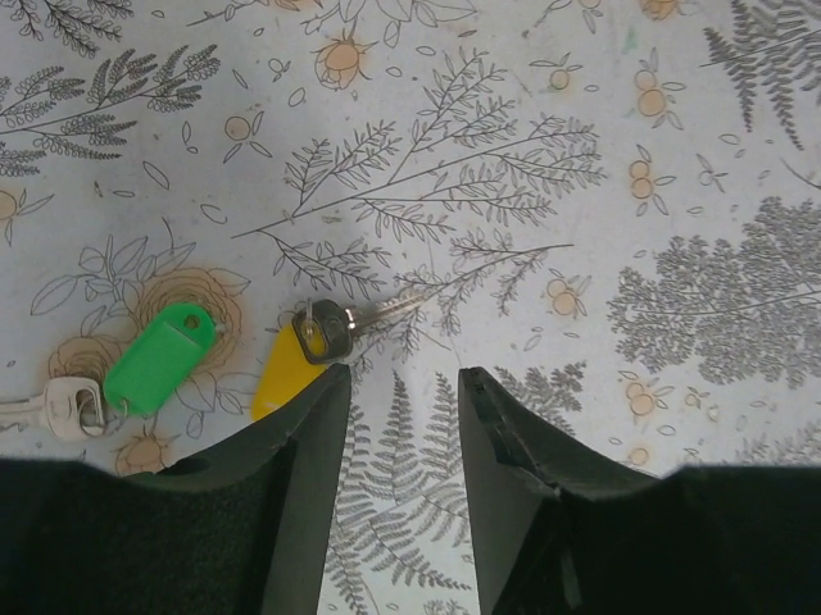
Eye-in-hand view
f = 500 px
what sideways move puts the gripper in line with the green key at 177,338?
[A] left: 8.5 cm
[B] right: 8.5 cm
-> A
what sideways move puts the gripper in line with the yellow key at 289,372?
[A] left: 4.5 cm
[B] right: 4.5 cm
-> A
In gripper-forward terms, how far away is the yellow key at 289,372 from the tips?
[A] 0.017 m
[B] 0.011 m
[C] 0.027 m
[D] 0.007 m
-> C
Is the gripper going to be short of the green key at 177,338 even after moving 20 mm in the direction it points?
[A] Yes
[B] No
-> A
